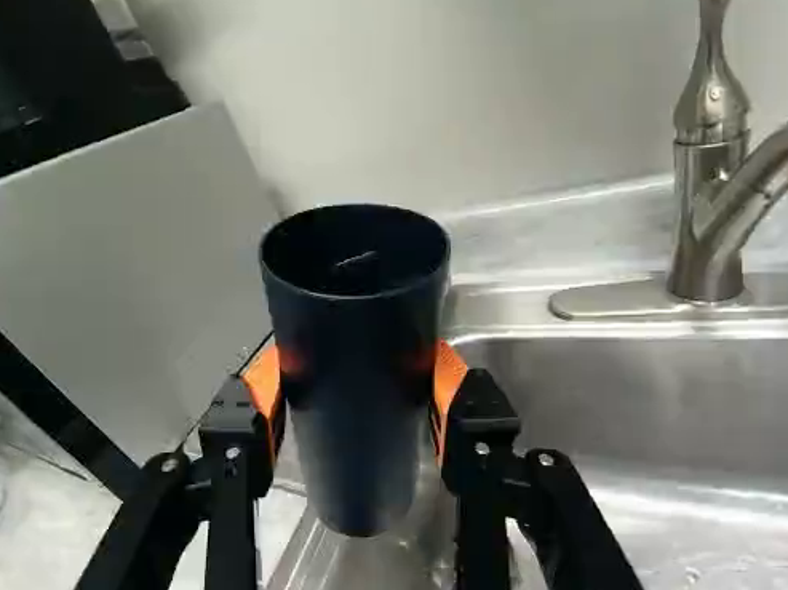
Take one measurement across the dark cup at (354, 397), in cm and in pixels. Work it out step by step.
Real size ≈ 14.6 cm
Endpoints: (354, 205), (354, 534)
Size in the image = 534 - 205 = 329 px
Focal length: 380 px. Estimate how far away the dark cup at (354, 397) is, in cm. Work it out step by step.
Depth = focal length × real size / size in the image = 380 × 14.6 / 329 = 16.9 cm
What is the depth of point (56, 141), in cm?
35.2
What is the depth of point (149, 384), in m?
0.384
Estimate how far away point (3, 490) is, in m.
0.497
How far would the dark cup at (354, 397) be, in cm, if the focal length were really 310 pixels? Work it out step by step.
Depth = focal length × real size / size in the image = 310 × 14.6 / 329 = 13.8 cm
